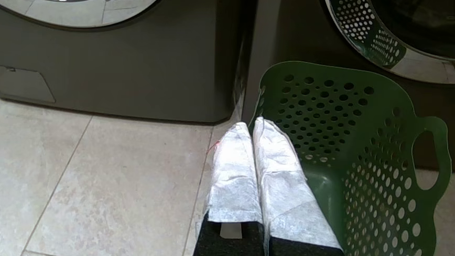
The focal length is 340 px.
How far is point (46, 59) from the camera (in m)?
0.776
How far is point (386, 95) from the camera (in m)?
0.627
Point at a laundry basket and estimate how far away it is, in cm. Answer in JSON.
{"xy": [339, 109], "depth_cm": 70.5}
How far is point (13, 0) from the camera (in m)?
0.647
